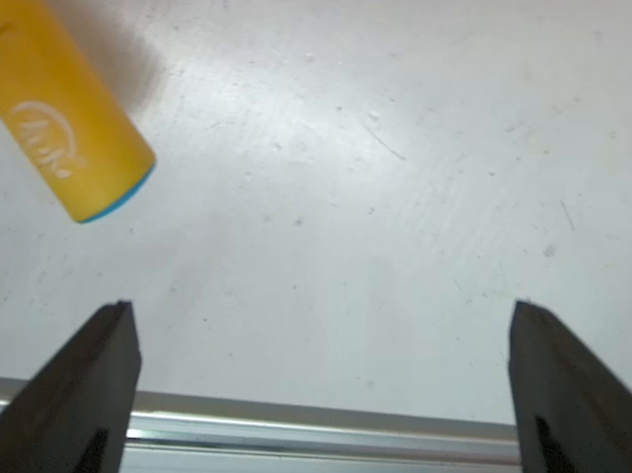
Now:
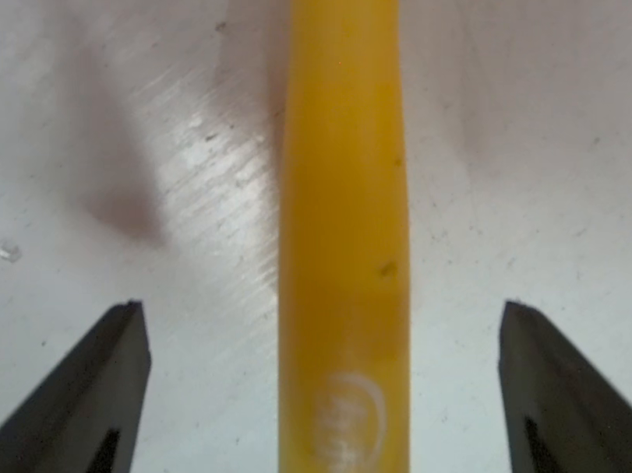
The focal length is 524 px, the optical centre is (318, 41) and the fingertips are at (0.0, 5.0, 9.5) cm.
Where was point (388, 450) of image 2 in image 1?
[84, 140]
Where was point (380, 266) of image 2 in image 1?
out of view
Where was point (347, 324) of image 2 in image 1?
out of view
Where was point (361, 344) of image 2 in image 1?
[13, 81]
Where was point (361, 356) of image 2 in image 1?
[18, 89]
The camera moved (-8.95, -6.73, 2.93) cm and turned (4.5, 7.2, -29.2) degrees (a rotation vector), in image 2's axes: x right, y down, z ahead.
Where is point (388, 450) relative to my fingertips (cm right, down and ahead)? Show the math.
Same point in image 1: (84, 140)
Lens distortion: small
With the camera's turn undone = (84, 140) rotated by (-4.5, -7.2, 29.2) degrees = (-32, 35)
Parallax in x = -32 − 388 = -420 px
Pixels from centre = -32 − 318 = -350 px
Depth = (focal length × move right − pixels from centre × move ahead) ÷ parallax = (524 × (-8.95) − (-350) × 2.93) ÷ (-420) = (-4689.8 − (-1025.5)) ÷ (-420) = -3664.3 ÷ (-420) = 8.7 cm
Right of the camera ≈ 1.2 cm
Down from the camera ≈ 6.4 cm
Offset = (right, down, depth) − fingertips = (1.2, 6.4, 8.7) − (0.0, 5.0, 9.5) = (1.2, 1.4, -0.8) cm
Between the fingers? yes
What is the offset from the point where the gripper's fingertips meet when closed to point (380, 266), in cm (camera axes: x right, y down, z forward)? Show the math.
Same point in image 1: out of view, so can't triangulate
Depth ≈ 8.5 cm
Right of the camera ≈ 1.0 cm
Down from the camera ≈ 3.4 cm
Offset = (right, down, depth) − fingertips = (1.0, 3.4, 8.5) − (0.0, 5.0, 9.5) = (1.0, -1.6, -1.0) cm
Between the fingers? no
